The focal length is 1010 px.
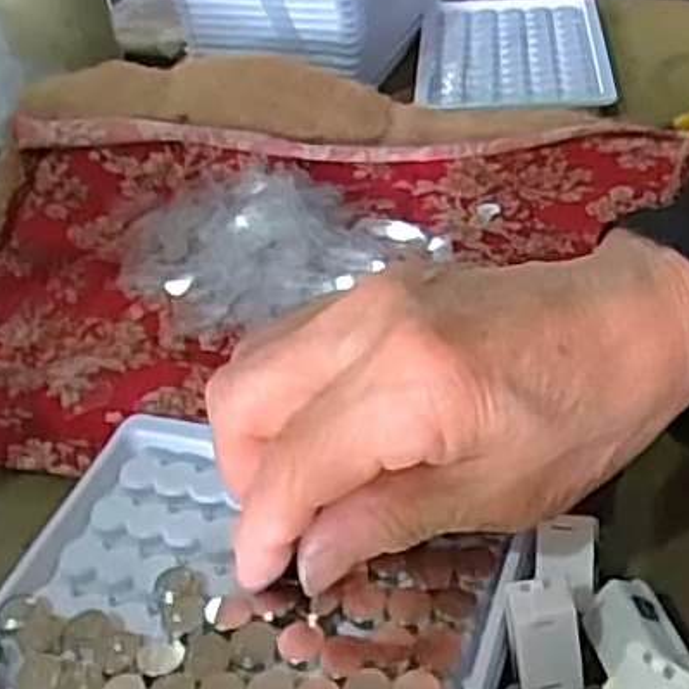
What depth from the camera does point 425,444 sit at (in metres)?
0.226

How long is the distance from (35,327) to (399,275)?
0.638ft

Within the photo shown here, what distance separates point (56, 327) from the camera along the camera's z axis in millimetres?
391

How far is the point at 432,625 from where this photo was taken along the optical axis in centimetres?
25.6

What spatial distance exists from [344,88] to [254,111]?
42 millimetres

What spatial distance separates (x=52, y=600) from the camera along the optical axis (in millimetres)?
285

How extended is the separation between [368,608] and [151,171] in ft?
0.786

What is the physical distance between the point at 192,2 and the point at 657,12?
26.2cm

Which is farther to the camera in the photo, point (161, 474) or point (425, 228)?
point (425, 228)

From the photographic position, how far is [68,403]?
34.7cm

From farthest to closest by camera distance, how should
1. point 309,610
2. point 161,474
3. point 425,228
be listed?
point 425,228 > point 161,474 > point 309,610

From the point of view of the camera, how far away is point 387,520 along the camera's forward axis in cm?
25.3

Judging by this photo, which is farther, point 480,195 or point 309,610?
point 480,195

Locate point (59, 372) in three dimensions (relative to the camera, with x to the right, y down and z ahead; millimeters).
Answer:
(-96, 9, 360)

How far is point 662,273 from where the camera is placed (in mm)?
250

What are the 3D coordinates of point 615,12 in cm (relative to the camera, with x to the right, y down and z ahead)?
(15.8, -19.4, 56.5)

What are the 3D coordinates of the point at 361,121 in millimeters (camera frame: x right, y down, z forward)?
(8, -99, 445)

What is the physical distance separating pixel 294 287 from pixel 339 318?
0.132 meters

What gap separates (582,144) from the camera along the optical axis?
16.54 inches

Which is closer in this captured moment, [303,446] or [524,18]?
[303,446]

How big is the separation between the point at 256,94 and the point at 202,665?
257 mm

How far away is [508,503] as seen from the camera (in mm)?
240

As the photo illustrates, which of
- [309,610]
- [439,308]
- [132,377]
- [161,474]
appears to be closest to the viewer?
[439,308]
